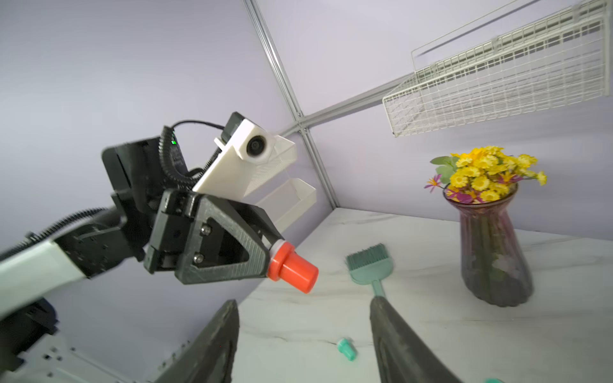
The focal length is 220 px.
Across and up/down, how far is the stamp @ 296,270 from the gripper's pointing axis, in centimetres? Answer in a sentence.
To center the stamp @ 296,270 on the tool axis, the gripper moves 0.5 cm to the left and 2.1 cm down.

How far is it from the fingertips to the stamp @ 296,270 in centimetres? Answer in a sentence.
The gap from the gripper tips to the stamp @ 296,270 is around 4.6 cm.

